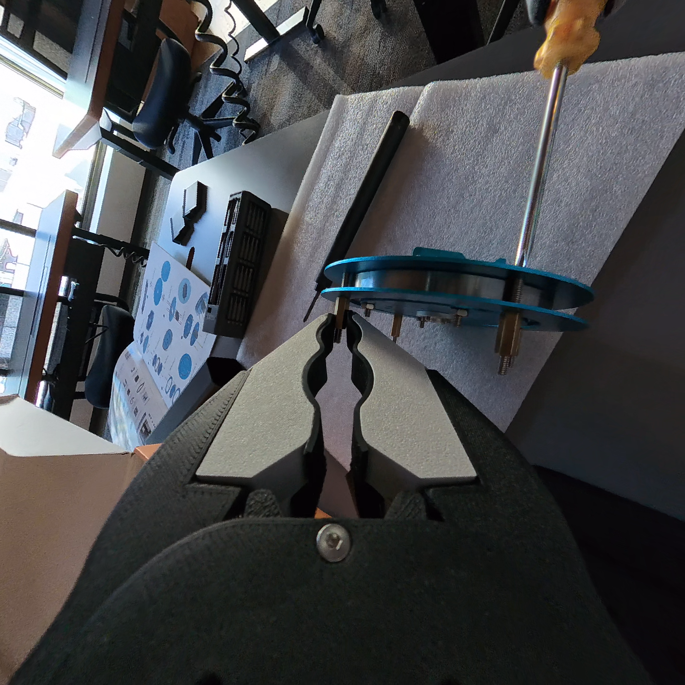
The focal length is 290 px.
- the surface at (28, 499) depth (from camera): 0.300 metres.
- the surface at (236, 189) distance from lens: 0.416 metres.
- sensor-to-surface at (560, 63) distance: 0.101 metres.
